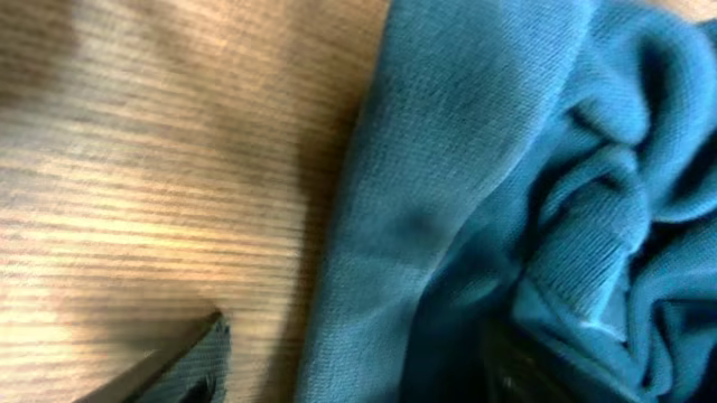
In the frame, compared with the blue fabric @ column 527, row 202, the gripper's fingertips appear lower.
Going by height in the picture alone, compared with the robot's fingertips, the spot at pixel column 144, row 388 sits lower.
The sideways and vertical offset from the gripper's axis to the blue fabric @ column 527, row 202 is 50 mm to the right and 26 mm up.
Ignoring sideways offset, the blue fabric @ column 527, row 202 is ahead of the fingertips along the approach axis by 24 mm.
